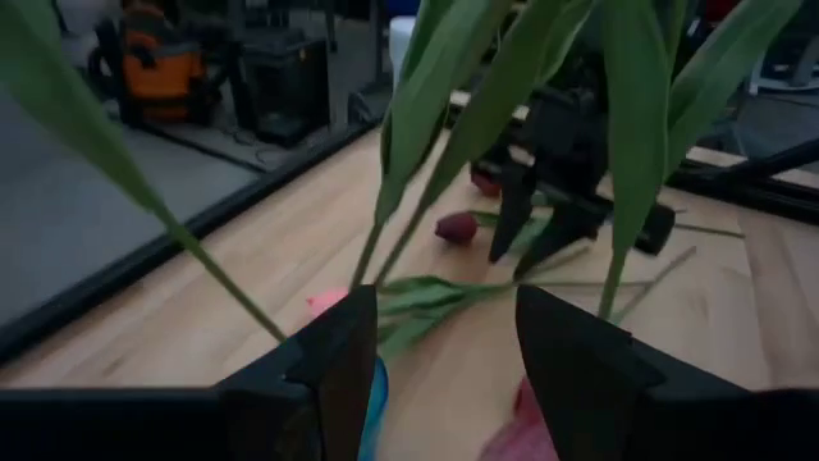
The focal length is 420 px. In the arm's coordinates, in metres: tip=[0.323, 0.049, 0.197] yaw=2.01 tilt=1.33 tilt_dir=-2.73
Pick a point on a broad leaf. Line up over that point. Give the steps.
Broad leaf: pixel (632, 37)
Where the gripper would land: below the image
Offset right in the image ~ 0.045 m
Offset up in the image ~ 0.043 m
Image right, in the arm's axes = (cos(yaw), sin(yaw)) = (cos(2.01), sin(2.01)) = (-0.425, 0.905)
Image up, in the arm's axes = (-sin(yaw), cos(yaw)) = (-0.905, -0.425)
Move = offset right * image right + offset up * image up = 0.045 * (-0.425, 0.905) + 0.043 * (-0.905, -0.425) = (-0.058, 0.022) m
New position = tip + move = (0.323, 0.049) + (-0.058, 0.022) = (0.265, 0.071) m
Length of the move = sqrt((-0.058)**2 + 0.022**2) = 0.062 m
Lined up to begin with (within 0.02 m)? 0.062 >= 0.02, so no
